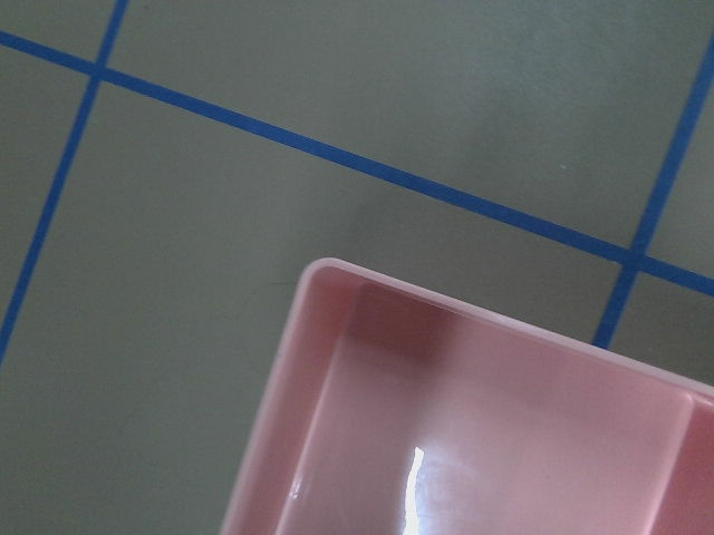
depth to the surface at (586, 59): 330 millimeters
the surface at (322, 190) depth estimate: 358 millimeters
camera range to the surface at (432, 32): 347 millimeters
